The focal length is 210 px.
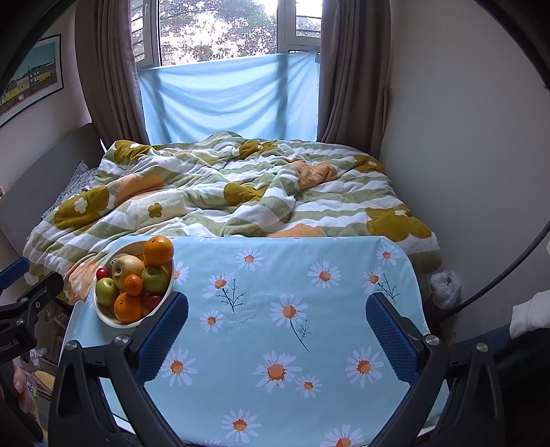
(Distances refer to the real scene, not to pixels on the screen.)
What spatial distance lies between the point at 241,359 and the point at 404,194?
1123mm

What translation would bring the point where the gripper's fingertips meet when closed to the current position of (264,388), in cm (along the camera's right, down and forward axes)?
(-1.6, 18.1, 11.3)

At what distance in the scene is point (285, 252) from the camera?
41.7 cm

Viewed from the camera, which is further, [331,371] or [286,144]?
[286,144]

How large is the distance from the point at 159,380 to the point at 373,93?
1.604 metres

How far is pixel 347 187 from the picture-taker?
2.891 feet

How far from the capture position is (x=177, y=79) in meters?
1.072

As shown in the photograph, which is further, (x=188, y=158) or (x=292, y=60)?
(x=292, y=60)

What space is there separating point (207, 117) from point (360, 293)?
1507 mm

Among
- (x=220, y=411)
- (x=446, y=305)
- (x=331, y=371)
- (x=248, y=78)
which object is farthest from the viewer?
(x=248, y=78)

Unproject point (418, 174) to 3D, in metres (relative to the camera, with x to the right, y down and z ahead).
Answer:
(0.714, -0.304, 0.843)

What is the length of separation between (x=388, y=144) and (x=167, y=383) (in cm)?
146.0

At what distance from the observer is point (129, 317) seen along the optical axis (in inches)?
10.43

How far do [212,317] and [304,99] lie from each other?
4.822ft

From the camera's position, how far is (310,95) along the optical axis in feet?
4.033

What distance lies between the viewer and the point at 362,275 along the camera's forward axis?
376mm

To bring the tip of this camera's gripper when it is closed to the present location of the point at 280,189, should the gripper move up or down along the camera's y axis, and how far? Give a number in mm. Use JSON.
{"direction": "up", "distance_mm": 209}

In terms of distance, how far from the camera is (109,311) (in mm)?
294

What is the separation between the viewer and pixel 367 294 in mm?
346

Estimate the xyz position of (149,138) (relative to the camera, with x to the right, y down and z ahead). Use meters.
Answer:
(-0.952, -0.727, 1.264)

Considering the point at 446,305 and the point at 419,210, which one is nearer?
the point at 446,305

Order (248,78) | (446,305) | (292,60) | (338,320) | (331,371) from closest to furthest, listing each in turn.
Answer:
(331,371) → (338,320) → (446,305) → (292,60) → (248,78)

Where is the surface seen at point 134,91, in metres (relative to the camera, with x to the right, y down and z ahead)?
(-0.939, -0.960, 0.926)

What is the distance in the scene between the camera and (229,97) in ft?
4.002

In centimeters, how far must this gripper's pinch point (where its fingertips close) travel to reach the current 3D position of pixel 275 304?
22.4

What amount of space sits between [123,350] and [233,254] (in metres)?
0.355

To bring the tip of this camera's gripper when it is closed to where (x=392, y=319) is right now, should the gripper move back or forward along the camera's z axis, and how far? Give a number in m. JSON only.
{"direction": "back", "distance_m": 0.046}
